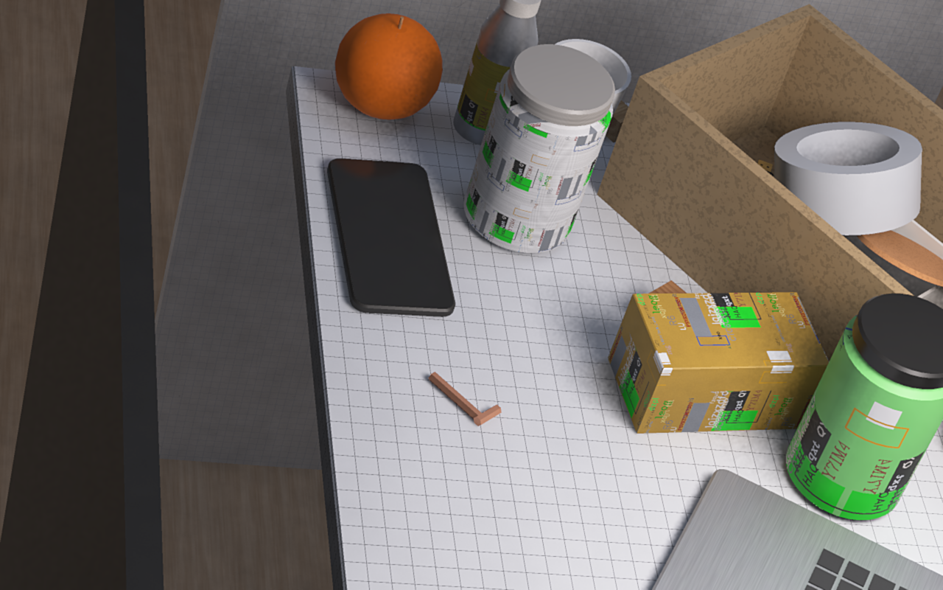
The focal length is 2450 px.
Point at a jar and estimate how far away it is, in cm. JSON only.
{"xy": [872, 409], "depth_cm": 164.0}
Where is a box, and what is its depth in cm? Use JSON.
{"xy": [716, 361], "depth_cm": 170.0}
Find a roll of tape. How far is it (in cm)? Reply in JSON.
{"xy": [853, 174], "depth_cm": 178.2}
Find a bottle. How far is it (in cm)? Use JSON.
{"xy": [493, 63], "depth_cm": 186.3}
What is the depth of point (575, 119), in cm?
174.6
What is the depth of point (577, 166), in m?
1.779
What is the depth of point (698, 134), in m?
1.802
